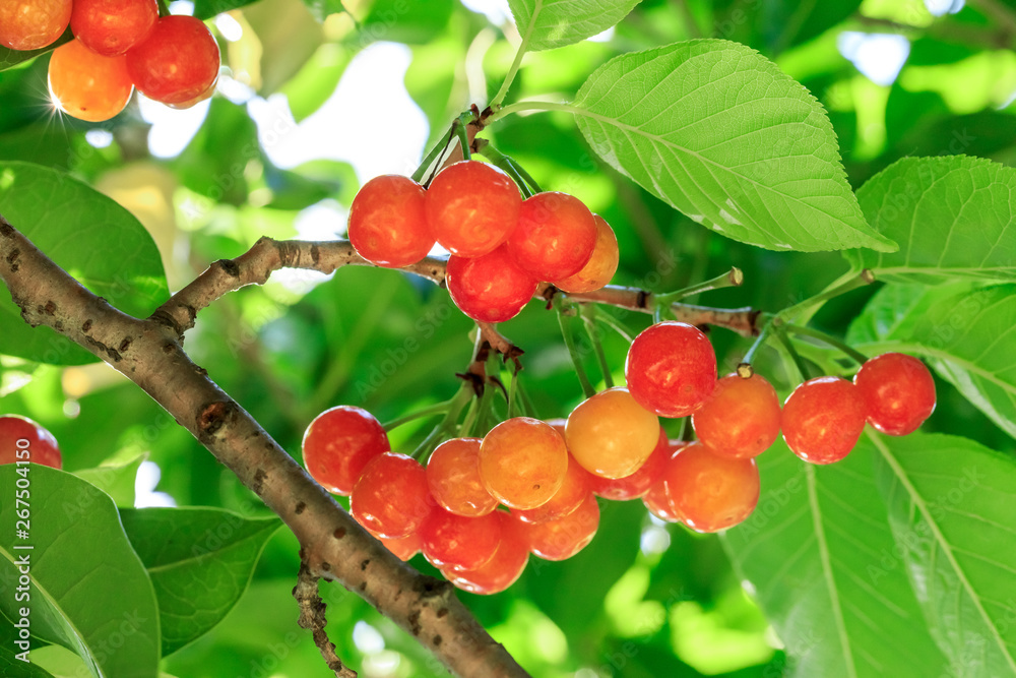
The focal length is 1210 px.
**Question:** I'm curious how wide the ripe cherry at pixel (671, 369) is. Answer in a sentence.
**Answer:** From the image, the width of the ripe cherry at pixel (671, 369) is estimated at 2.1 cm.

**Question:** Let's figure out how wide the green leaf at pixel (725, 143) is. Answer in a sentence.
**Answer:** From the image, the width of the green leaf at pixel (725, 143) is estimated at 3.9 cm.

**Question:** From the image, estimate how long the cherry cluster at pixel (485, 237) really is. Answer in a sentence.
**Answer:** Along its longest axis, the cherry cluster at pixel (485, 237) measures 5.8 cm.

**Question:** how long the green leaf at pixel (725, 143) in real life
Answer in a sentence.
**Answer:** Judging from the image, the green leaf at pixel (725, 143) is about 7.7 cm long.

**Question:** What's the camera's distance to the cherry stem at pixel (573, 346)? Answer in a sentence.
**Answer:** The cherry stem at pixel (573, 346) is at a depth of 30.9 cm.

